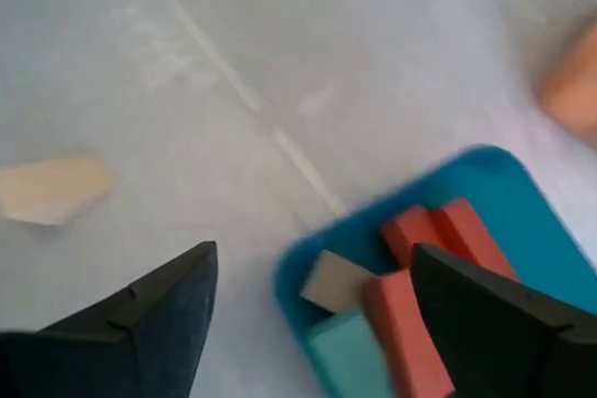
### which way to nudge the arm for the tan block at <41, 191>, left or right
left

### Is the gripper lined up with the red bar block at <419, 374> to within 1.6 inches?
no

### What is the forward (approach-axis) distance from the jaw tips to the tan block at <41, 191>? Round it. Write numbers in words.
three inches

### In the wrist camera image, what side-to-side and up-down translation aligns the tool tip with the blue tray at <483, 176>? Round it. Write numbers in words.
four inches to the right and zero inches up

